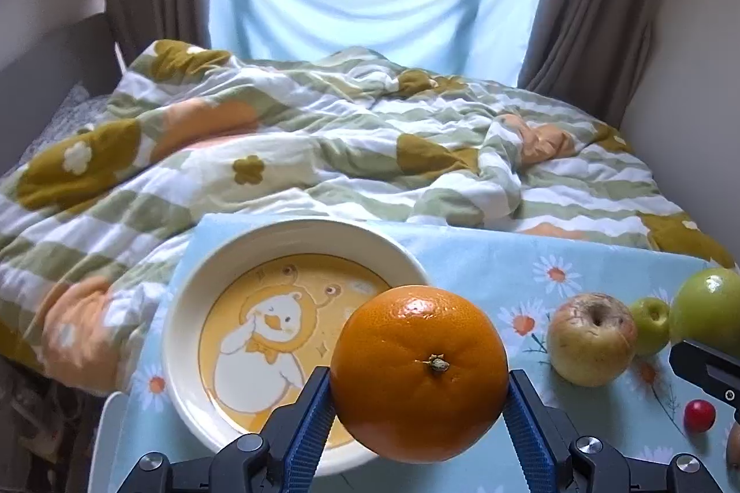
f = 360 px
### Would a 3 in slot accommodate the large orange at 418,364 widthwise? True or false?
true

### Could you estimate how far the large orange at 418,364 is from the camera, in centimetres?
That's 9.1 cm.

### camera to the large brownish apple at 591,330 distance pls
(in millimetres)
It's roughly 225 mm from the lens.

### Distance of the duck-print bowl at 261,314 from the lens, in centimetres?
I'd estimate 25.2 cm.

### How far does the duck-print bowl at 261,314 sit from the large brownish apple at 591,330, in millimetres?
I get 241 mm.

